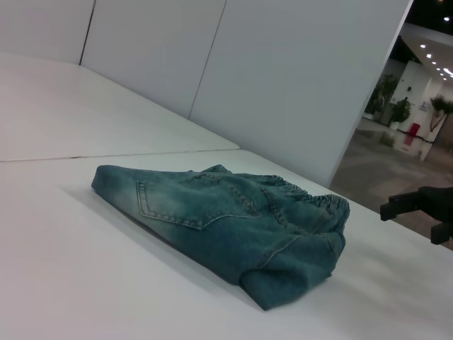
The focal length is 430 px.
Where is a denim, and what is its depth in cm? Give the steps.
Pixel: (270, 237)
Endpoints: (93, 183), (335, 264)
Size in pixels = sqrt((335 - 93)**2 + (264 - 183)**2) = 255 px
True size ~ 29.1 cm
Distance from the camera = focal length * true size / size in pixels = 430 * 29.1 / 255 = 49.1 cm
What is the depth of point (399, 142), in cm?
483.2
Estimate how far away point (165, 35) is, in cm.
111.4
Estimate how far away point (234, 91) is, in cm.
102.8
